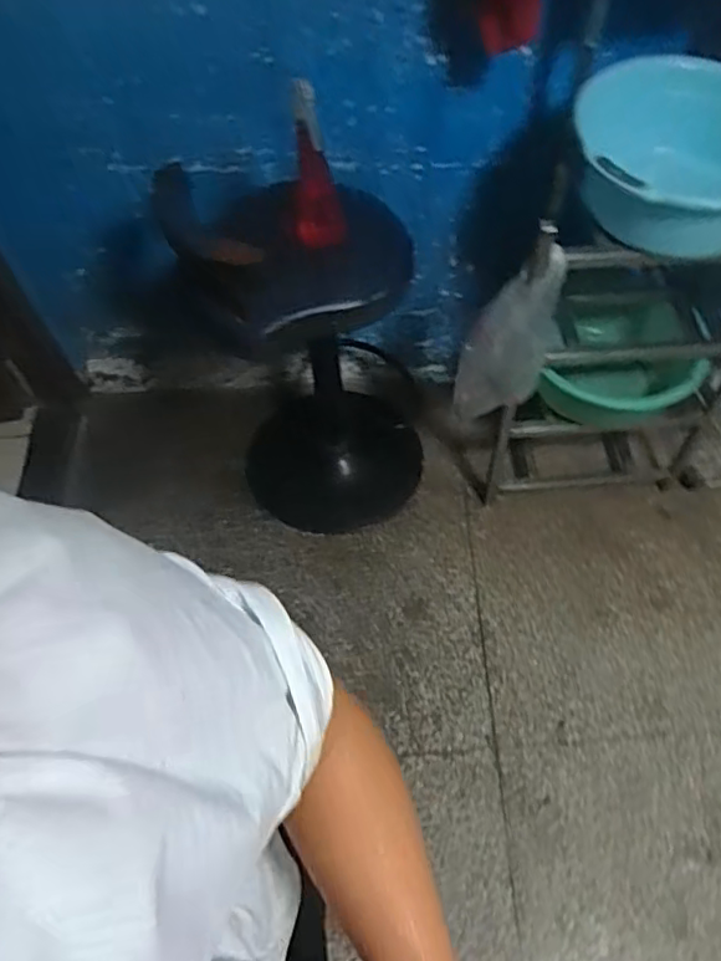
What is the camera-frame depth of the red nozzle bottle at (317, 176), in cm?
113.4
